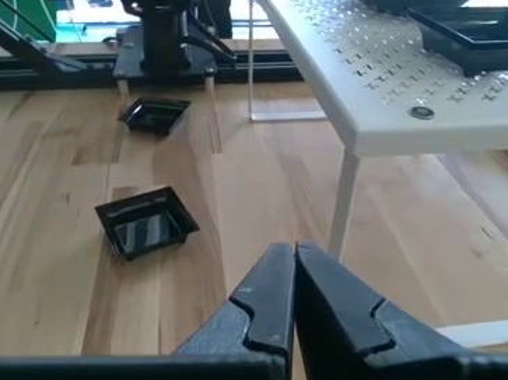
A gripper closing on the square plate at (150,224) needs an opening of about 0.062m.
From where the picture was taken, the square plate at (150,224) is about 0.348m away.
